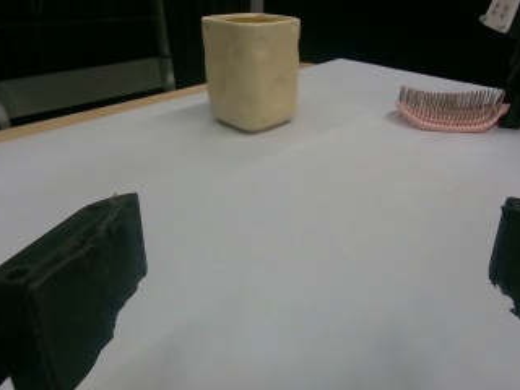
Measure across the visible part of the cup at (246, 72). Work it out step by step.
Real size: about 9.7 cm
Opposite edges: (207, 72), (298, 72)
Size in the image = 298 - 207 = 91 px
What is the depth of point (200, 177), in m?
0.305
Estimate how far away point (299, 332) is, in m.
0.177
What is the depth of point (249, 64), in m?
0.341
